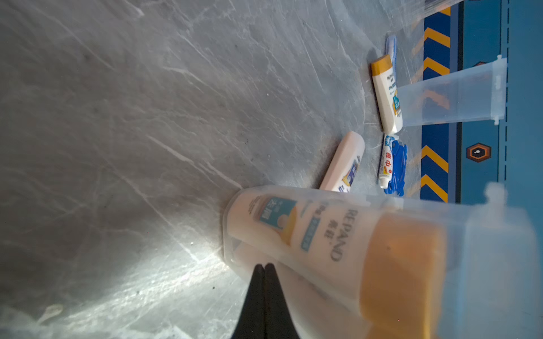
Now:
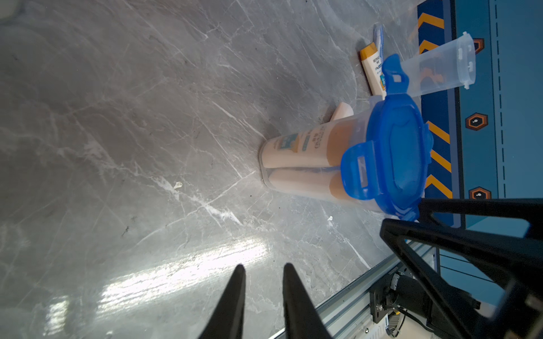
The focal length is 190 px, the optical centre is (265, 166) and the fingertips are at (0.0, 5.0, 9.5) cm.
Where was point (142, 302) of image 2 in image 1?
out of view
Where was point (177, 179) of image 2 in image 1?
[50, 301]
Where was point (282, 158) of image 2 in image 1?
[261, 241]
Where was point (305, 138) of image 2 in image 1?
[310, 220]
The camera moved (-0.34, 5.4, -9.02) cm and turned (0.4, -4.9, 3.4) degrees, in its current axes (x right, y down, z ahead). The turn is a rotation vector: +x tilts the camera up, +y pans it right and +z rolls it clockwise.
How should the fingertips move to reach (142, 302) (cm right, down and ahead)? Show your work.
Same point in image 1: out of view, so can't triangulate
Depth ≈ 16.9 cm
Right of the camera ≈ -11.0 cm
Down from the camera ≈ 11.3 cm
Offset = (right, down, depth) − fingertips = (-11.0, 11.3, 16.9) − (0.0, 5.0, 9.5) = (-11.0, 6.3, 7.4) cm
Between the fingers? no
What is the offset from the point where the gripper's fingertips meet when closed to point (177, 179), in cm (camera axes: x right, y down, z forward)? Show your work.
Same point in image 1: (50, 301)
Lens distortion: small
Corrected for the turn = (50, 301) rotated by (-0.4, 4.9, -3.4) degrees = (90, 303)
Parallax in y = 303 − 179 = 124 px
Pixels from centre = 303 − 166 = 137 px
Depth = (focal length × move down − pixels from centre × move ahead) ÷ parallax = (190 × 5.4 − 137 × (-9.02)) ÷ 124 = (1026 − (-1235.74)) ÷ 124 = 2261.74 ÷ 124 = 18.2 cm
Right of the camera = (x − centre x) × depth ÷ focal length = (177 − 265) × 18.2 ÷ 190 = -8.4 cm
Down from the camera = (y − centre y) × depth ÷ focal length = (179 − 166) × 18.2 ÷ 190 = 1.2 cm
Offset = (right, down, depth) − fingertips = (-8.4, 1.2, 18.2) − (0.0, 5.0, 9.5) = (-8.4, -3.8, 8.7) cm
Between the fingers? no
